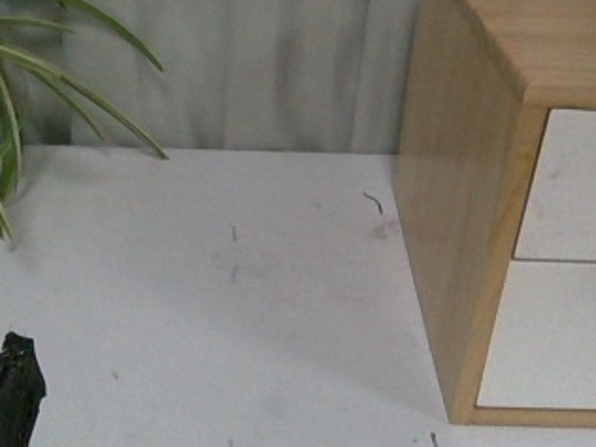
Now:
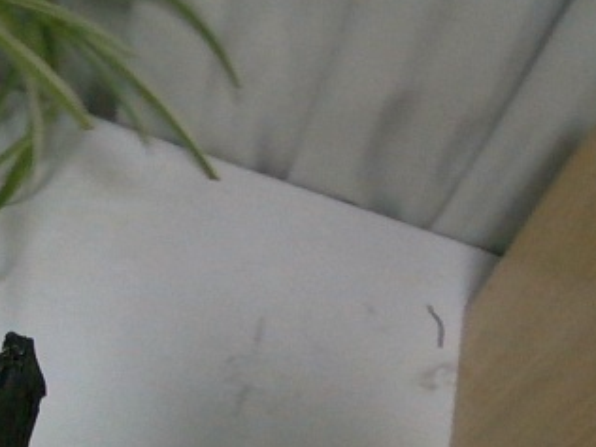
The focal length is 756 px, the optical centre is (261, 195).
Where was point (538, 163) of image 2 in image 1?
[403, 51]
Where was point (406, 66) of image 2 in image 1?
[282, 9]
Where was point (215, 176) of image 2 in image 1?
[165, 156]
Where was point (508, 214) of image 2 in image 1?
[400, 109]
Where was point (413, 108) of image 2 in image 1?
[299, 43]
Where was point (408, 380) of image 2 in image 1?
[363, 238]
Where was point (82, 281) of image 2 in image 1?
[80, 238]
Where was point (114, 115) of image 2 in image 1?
[69, 138]
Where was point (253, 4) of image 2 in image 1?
out of view
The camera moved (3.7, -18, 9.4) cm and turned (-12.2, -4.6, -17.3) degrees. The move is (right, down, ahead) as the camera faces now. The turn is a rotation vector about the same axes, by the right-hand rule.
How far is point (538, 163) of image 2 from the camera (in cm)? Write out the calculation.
In image 1: (403, 51)
Lens distortion: small
Without the rotation = (403, 51) rotated by (12.2, 4.6, 17.3) degrees = (542, -64)
Shift in y = -64 - 163 = -227 px
Pixels from centre = -64 - 195 = -259 px
Depth = (focal length * move down - pixels from centre * move ahead) / shift = (756 * (-18) - (-259) * 9.4) / (-227) = (-13608 - (-2434.6)) / (-227) = -11173.4 / (-227) = 49.2 cm
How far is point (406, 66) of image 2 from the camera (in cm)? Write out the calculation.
In image 1: (282, 9)
Lens distortion: small
Without the rotation = (282, 9) rotated by (12.2, 4.6, 17.3) degrees = (431, -148)
Shift in y = -148 - 66 = -214 px
Pixels from centre = -148 - 195 = -343 px
Depth = (focal length * move down - pixels from centre * move ahead) / shift = (756 * (-18) - (-343) * 9.4) / (-214) = (-13608 - (-3224.2)) / (-214) = -10383.8 / (-214) = 48.5 cm
